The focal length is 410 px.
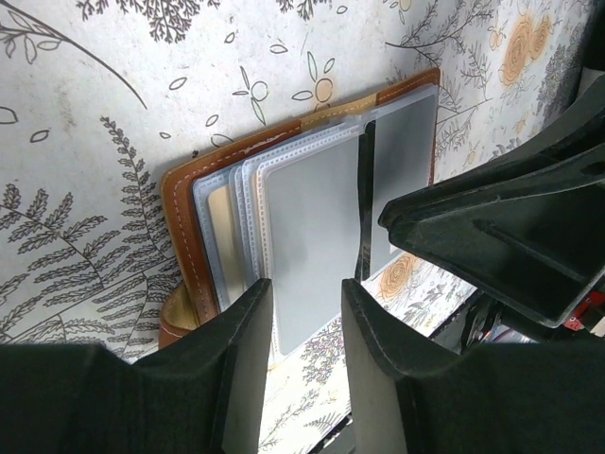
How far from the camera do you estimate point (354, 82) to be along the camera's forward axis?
0.545 feet

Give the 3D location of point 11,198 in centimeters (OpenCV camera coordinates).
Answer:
(-6.8, -0.7, 9.6)

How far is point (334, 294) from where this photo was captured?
0.644 feet

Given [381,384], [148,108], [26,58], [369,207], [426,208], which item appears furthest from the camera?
[369,207]

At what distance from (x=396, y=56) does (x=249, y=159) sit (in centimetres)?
9.3

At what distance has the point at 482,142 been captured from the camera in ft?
0.944

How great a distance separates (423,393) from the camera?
0.046m

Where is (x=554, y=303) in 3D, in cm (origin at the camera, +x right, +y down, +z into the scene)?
(10.4, 3.1, 16.4)

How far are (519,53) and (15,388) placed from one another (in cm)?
32.9

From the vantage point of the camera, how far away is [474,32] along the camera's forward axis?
0.731 feet

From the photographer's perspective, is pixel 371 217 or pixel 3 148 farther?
pixel 371 217

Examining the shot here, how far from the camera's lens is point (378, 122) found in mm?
172

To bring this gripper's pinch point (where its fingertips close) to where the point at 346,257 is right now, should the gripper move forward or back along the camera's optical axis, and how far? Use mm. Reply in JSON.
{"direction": "forward", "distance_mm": 42}

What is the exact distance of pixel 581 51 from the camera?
386 mm

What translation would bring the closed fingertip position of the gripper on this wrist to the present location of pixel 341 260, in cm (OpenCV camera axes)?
(1.6, -0.5, 4.1)

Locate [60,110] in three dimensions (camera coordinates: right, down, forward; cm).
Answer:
(-5.6, -2.7, 9.6)

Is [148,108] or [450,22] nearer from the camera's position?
[148,108]

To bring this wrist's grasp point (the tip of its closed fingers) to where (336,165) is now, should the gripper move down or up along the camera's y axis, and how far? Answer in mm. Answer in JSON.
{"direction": "up", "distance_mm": 45}

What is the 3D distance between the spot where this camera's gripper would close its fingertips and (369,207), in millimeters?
58

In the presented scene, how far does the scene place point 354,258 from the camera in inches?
7.77

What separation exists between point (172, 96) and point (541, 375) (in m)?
0.111

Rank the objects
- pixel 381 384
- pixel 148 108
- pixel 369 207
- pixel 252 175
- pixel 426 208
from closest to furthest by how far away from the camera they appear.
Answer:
pixel 381 384
pixel 148 108
pixel 252 175
pixel 426 208
pixel 369 207

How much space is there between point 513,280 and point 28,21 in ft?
0.597

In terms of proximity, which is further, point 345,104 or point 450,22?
point 450,22

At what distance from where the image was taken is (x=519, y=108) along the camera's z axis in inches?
12.50

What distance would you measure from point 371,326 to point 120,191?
3.03 inches

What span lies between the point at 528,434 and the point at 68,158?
0.356ft
